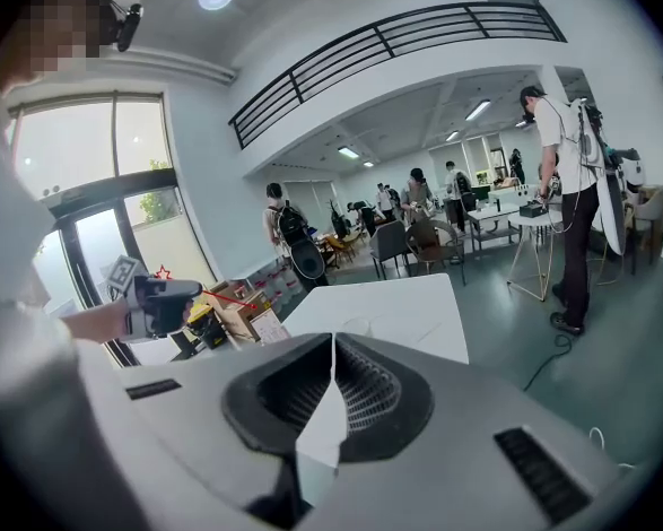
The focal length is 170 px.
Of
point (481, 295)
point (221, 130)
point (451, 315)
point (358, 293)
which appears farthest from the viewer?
point (221, 130)

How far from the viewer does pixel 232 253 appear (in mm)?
2635

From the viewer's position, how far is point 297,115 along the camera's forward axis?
2005 millimetres

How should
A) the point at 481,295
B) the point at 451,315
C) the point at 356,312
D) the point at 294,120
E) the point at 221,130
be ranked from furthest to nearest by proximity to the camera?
the point at 221,130, the point at 294,120, the point at 481,295, the point at 356,312, the point at 451,315

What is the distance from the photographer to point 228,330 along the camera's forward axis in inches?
89.35

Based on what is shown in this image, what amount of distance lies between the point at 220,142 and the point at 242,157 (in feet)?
1.801

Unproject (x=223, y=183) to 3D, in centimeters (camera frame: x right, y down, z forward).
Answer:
(-193.3, -141.5, 254.7)

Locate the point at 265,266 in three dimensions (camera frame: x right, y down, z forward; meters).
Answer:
(-1.012, 0.016, 2.559)

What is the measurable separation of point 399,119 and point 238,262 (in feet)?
14.027

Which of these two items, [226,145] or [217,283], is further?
[226,145]

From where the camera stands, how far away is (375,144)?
401.4cm

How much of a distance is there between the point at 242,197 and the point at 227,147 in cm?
107.8

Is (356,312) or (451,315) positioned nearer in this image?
(451,315)

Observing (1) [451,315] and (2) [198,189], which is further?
(2) [198,189]

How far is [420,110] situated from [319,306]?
13.524 feet

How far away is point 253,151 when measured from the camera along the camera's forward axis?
8.323 feet

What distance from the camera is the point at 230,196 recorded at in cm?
268.6

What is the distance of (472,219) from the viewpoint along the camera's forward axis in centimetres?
188.4

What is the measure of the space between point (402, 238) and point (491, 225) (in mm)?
1860

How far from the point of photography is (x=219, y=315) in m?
2.197

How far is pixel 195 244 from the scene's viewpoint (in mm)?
2409

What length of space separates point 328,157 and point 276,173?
4.983ft

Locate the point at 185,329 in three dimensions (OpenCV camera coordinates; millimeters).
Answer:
(-2181, 989, 2073)
